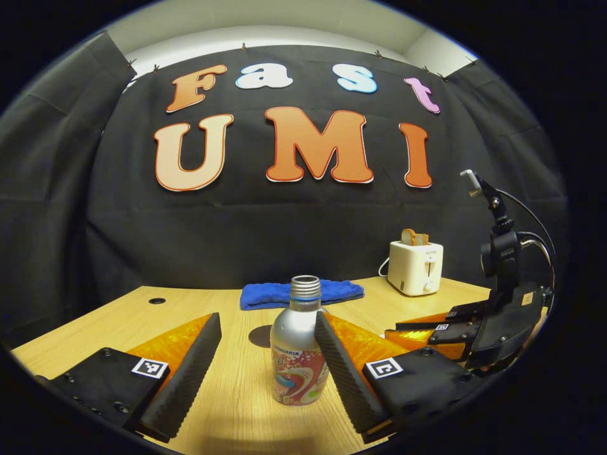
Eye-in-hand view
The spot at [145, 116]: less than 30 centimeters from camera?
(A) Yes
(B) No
(B) No
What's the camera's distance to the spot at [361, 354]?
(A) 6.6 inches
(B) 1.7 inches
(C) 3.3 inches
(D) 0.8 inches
(C) 3.3 inches
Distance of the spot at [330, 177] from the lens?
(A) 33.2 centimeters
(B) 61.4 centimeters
(B) 61.4 centimeters
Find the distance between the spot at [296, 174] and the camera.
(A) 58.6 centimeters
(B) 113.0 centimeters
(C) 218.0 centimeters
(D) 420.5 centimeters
(A) 58.6 centimeters
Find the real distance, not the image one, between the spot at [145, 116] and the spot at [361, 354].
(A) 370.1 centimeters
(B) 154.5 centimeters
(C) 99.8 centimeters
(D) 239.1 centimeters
(C) 99.8 centimeters
